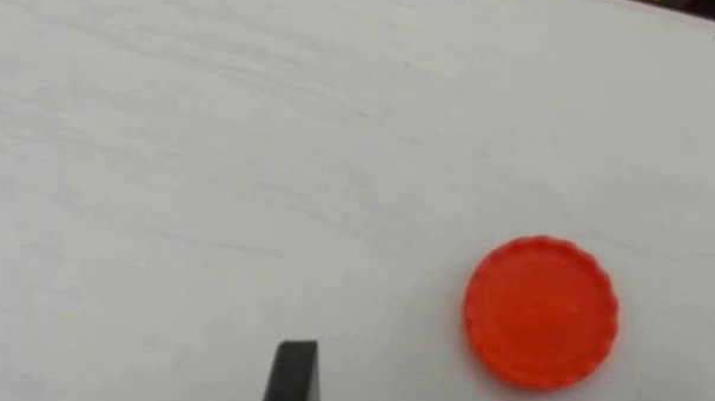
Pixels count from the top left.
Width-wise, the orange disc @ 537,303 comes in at 3.2 cm.
